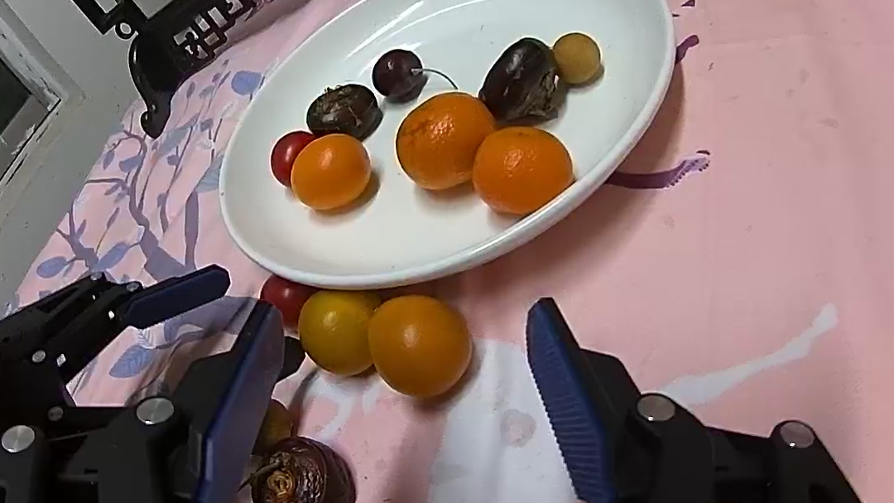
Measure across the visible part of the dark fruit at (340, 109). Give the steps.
Physical size ≈ 4.0 cm
Edge pixels: (310, 106), (380, 114)
Size in pixels = √((380 − 310)² + (114 − 106)²) = 70 px
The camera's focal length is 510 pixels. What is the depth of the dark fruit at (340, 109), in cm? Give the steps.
Distance from the camera = focal length × physical size ÷ size in pixels = 510 × 4.0 ÷ 70 = 29.1 cm
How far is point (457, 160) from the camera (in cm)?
20.7
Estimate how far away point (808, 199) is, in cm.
14.6
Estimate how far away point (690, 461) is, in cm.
6.1
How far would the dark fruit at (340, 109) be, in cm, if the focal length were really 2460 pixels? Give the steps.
Distance from the camera = focal length × physical size ÷ size in pixels = 2460 × 4.0 ÷ 70 = 140.6 cm
